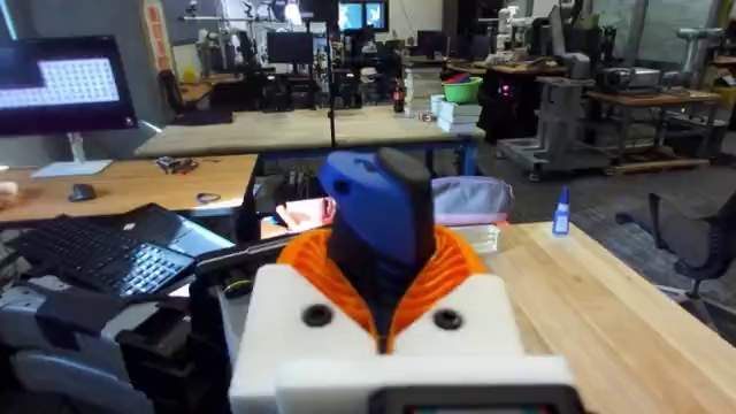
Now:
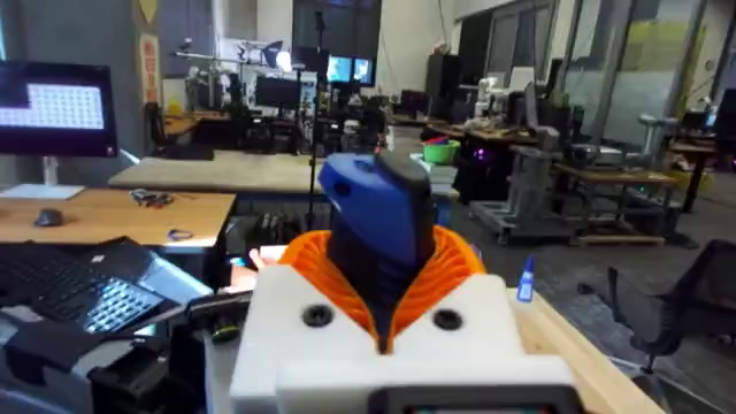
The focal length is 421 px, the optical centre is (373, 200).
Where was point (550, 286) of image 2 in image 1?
[587, 218]
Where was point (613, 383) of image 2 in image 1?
[663, 312]
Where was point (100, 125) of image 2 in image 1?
[115, 97]
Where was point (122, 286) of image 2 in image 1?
[153, 251]
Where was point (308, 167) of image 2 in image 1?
[327, 119]
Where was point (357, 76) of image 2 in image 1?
[369, 22]
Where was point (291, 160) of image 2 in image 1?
[310, 115]
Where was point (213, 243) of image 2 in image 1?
[240, 203]
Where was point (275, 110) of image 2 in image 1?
[289, 66]
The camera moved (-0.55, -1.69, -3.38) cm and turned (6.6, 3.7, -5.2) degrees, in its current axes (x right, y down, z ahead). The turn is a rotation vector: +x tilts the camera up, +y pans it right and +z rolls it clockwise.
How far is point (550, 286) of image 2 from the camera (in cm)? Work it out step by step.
In image 1: (587, 218)
Lens distortion: small
With the camera's turn undone = (587, 218) rotated by (-6.6, -3.7, 5.2) degrees = (552, 284)
Parallax in x = 552 - 550 = 2 px, too small to triangulate
Depth ≈ 291.9 cm
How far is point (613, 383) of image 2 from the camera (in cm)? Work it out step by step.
In image 1: (663, 312)
Lens distortion: small
With the camera's turn undone = (663, 312) rotated by (-6.6, -3.7, 5.2) degrees = (622, 385)
Parallax in x = 622 - 613 = 9 px, too small to triangulate
Depth ≈ 75.4 cm
